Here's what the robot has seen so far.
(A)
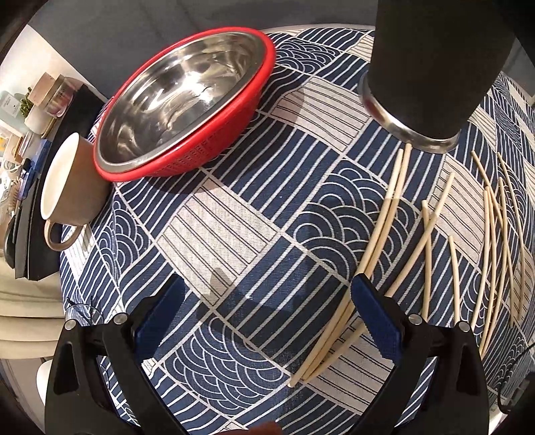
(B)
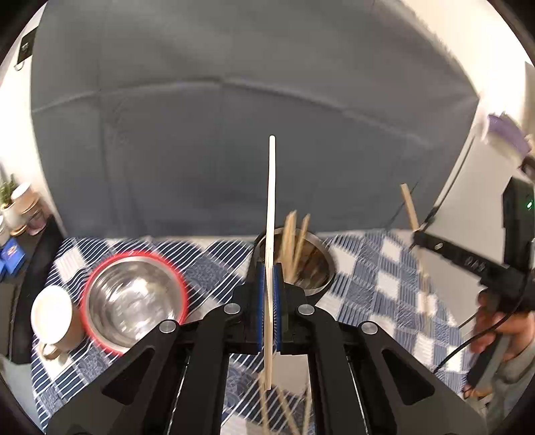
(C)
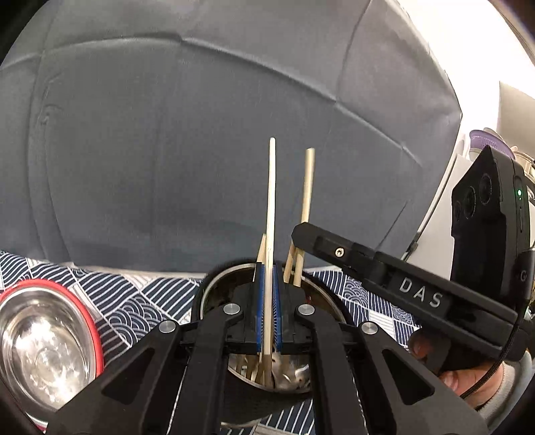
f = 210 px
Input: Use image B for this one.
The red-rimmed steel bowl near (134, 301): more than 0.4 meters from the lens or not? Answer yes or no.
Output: No.
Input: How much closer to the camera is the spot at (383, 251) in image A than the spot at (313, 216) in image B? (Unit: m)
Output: 0.351 meters.
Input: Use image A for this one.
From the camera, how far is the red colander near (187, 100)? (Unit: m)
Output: 0.175 meters.
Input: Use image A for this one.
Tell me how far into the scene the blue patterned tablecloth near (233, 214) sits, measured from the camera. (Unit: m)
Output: 0.150 meters.
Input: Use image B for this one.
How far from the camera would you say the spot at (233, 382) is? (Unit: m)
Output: 0.230 meters.
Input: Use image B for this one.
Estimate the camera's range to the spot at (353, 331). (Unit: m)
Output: 0.067 meters.
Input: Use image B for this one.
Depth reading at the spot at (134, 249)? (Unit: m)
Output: 0.364 meters.
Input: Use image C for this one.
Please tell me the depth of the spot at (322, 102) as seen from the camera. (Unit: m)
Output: 0.236 meters.
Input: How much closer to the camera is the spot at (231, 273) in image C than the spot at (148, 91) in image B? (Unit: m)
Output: 0.083 meters.
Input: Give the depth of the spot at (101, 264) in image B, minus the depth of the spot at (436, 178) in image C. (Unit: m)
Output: -0.227 meters.
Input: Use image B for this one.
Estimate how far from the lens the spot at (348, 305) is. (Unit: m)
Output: 0.380 meters.
